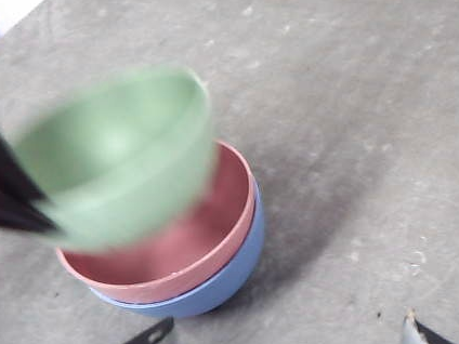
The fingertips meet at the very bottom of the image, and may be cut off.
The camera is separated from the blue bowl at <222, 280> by 33.6 cm.
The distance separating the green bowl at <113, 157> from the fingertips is 29.3 cm.
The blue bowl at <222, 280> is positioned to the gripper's left.
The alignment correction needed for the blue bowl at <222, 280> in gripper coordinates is 4.6 cm left and 7.8 cm down.
